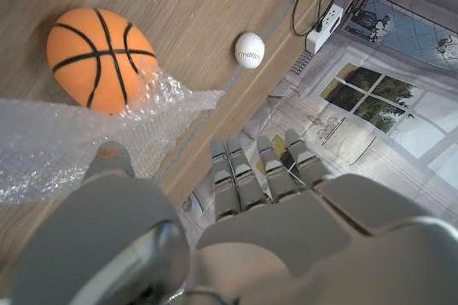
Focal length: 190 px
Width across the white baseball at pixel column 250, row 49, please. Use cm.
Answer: The white baseball at pixel column 250, row 49 has a width of 7.4 centimeters.
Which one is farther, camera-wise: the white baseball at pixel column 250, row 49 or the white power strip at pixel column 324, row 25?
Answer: Between the white power strip at pixel column 324, row 25 and the white baseball at pixel column 250, row 49, the one that lies farther from the camera is the white power strip.
